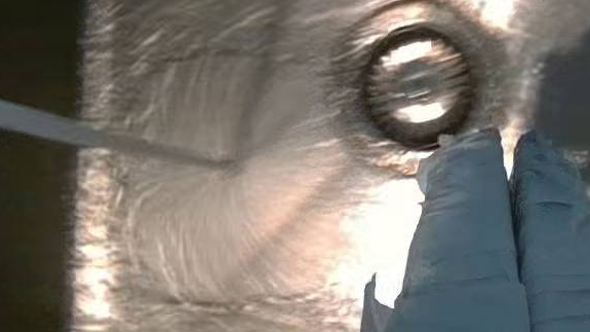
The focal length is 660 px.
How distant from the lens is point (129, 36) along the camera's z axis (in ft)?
1.719

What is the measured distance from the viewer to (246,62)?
1.637ft

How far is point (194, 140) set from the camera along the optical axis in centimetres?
51.1

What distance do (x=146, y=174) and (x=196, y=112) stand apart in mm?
62

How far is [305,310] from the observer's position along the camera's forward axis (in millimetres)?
482

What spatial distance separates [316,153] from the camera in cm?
48.2

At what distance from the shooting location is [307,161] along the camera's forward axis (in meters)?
0.484

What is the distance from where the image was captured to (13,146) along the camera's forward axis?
46.8 centimetres

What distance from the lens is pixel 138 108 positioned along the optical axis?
20.58 inches

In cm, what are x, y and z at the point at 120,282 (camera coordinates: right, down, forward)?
(-12.5, 8.7, 52.5)

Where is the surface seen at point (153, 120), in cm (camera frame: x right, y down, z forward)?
(-9.9, -3.2, 51.9)

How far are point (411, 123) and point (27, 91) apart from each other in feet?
0.824

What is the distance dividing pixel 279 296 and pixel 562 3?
28.5 centimetres

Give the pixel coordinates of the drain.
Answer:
(418, 83)

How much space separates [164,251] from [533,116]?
0.285 meters
